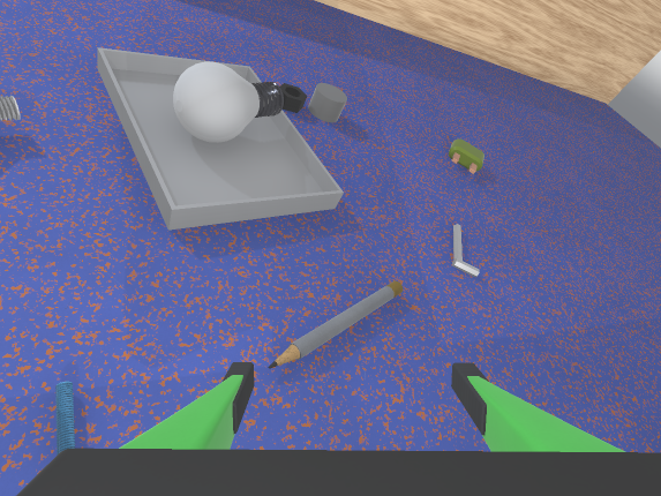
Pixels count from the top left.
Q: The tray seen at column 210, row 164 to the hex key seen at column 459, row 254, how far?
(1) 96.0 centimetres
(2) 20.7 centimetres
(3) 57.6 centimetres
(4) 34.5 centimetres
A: (2) 20.7 centimetres
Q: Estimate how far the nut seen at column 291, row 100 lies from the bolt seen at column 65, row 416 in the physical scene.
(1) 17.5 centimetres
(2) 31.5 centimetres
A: (2) 31.5 centimetres
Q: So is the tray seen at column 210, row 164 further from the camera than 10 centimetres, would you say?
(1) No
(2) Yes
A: (2) Yes
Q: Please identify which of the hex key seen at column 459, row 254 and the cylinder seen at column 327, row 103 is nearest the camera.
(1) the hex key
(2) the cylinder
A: (1) the hex key
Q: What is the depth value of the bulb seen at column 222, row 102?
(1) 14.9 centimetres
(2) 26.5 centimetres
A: (2) 26.5 centimetres
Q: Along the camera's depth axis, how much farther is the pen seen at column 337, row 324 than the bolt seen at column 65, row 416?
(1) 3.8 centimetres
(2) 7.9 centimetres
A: (2) 7.9 centimetres
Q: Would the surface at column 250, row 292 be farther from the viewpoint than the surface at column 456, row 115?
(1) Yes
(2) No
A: (2) No
